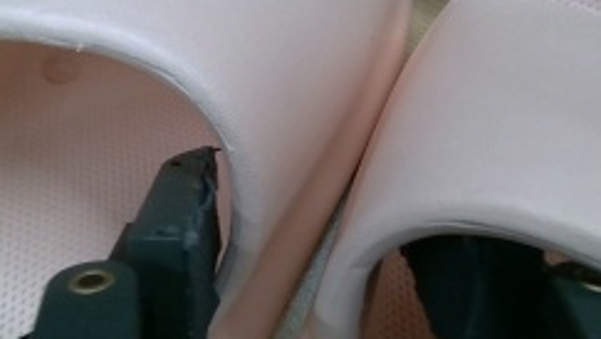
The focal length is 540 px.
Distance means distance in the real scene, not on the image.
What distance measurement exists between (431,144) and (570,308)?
3.0cm

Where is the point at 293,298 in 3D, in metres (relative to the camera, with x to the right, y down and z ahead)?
(-0.002, 0.031, 0.132)

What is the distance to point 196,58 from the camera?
0.250 feet

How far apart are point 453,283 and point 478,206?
0.01 m

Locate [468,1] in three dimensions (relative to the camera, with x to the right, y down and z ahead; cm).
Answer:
(4.2, -4.2, 13.7)

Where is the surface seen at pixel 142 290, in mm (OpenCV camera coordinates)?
(-22, 16, 72)

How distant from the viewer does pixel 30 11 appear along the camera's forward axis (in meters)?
0.07

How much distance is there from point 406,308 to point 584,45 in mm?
62

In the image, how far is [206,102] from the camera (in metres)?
0.08

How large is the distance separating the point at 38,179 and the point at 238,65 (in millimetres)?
94

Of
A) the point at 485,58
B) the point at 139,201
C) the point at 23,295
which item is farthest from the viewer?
the point at 139,201

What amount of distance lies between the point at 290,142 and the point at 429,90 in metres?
0.03

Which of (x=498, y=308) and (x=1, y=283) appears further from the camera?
(x=1, y=283)

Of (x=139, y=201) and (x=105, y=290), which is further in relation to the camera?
(x=139, y=201)

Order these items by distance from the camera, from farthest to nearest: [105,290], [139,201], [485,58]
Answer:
[139,201] > [485,58] > [105,290]

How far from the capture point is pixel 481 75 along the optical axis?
0.10 meters

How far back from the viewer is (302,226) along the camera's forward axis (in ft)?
0.39

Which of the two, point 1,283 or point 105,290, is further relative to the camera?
point 1,283

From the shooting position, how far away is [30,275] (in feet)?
0.42

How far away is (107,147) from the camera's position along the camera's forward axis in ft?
0.51

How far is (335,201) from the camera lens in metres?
0.13

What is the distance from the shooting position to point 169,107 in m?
0.16

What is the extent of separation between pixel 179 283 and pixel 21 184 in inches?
3.71
